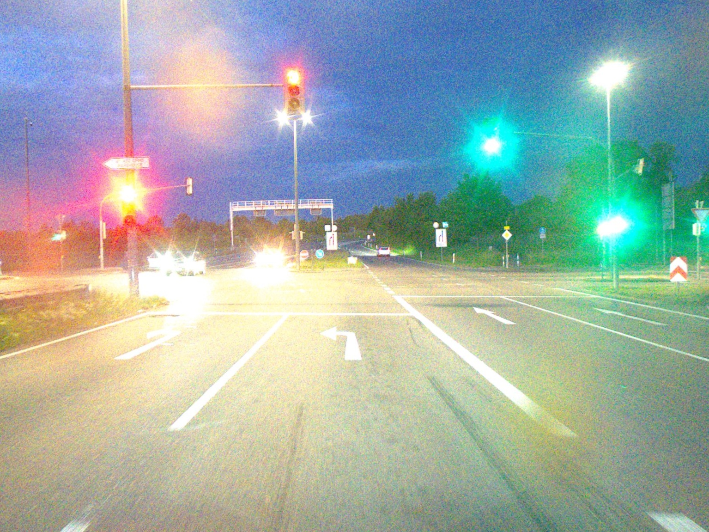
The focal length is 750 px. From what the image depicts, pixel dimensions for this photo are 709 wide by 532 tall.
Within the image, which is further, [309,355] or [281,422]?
[309,355]

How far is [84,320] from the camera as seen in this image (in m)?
16.1

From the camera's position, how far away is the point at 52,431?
263 inches

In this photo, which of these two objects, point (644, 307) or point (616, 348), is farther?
point (644, 307)

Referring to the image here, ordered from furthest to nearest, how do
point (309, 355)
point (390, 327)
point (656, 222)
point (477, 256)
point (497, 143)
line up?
point (477, 256) → point (656, 222) → point (497, 143) → point (390, 327) → point (309, 355)

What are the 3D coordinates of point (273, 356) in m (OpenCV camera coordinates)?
(-1.27, 1.34, 11.65)

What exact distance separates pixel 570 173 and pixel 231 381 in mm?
67798

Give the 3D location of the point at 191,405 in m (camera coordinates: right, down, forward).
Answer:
(-1.72, 1.40, 7.85)

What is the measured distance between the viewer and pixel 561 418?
7287 millimetres

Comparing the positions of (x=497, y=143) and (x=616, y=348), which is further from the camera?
(x=497, y=143)

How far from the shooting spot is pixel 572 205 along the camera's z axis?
72022mm

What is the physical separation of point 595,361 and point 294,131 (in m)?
47.6

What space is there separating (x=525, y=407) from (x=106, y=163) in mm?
17468

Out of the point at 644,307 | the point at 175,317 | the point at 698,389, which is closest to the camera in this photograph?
the point at 698,389

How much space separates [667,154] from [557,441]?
2731 inches

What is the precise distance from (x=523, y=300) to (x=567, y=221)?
52074 mm

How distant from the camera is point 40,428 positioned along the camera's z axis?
6769mm

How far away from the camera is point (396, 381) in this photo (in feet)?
30.7

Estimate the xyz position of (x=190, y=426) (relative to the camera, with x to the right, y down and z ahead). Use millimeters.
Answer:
(-1506, 1404, 6855)

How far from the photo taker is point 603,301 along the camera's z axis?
2425cm

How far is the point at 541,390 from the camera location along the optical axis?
8.80 meters

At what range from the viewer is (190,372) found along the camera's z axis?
33.3 feet

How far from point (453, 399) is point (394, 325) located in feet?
27.5
